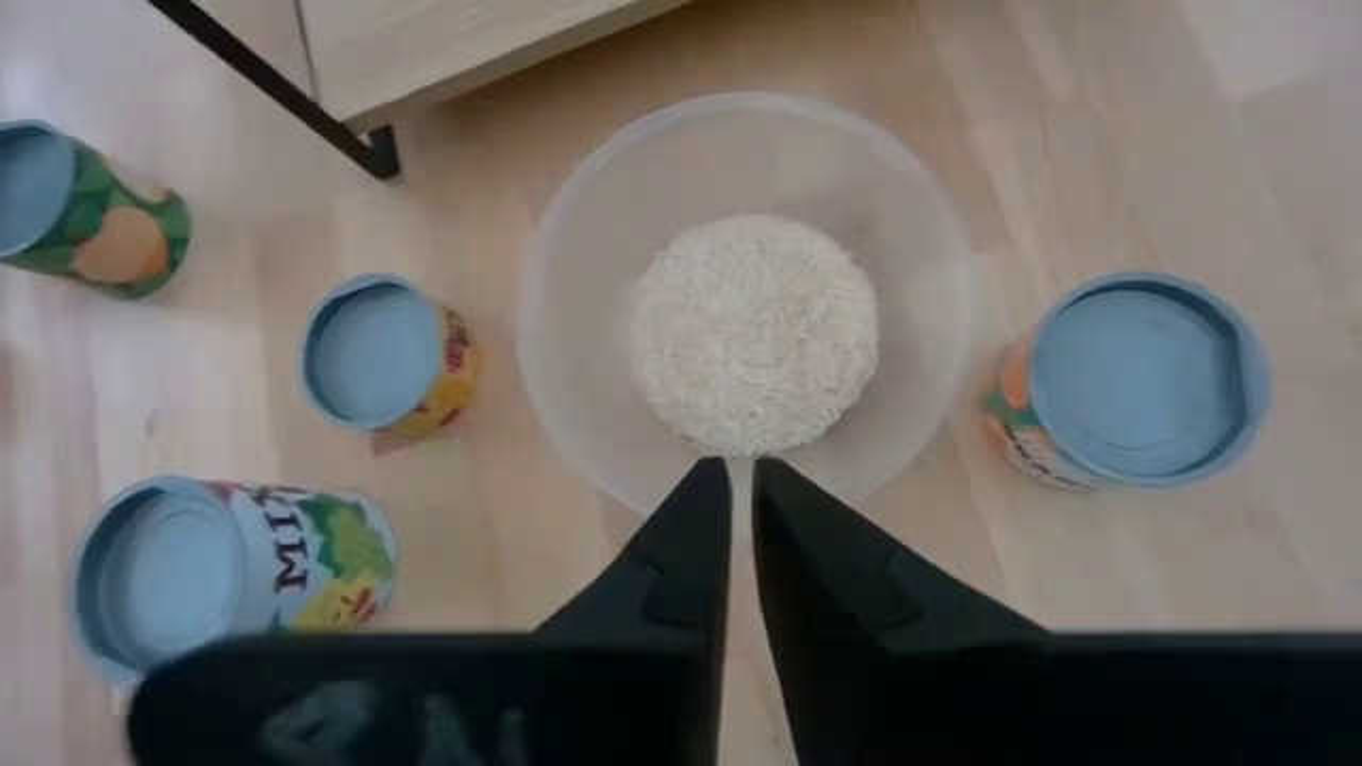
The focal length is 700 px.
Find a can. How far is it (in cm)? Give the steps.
Position in the image: (1128, 396)
Edges: (1119, 273), (1130, 483)
Apparent size = √((1130 - 1119)² + (483 - 273)²) = 210 px
True size ≈ 6.2 cm
Distance = focal length × true size / apparent size = 700 × 6.2 / 210 = 20.7 cm
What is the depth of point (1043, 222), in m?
0.27
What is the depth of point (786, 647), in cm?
9.2
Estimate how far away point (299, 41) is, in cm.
35.7
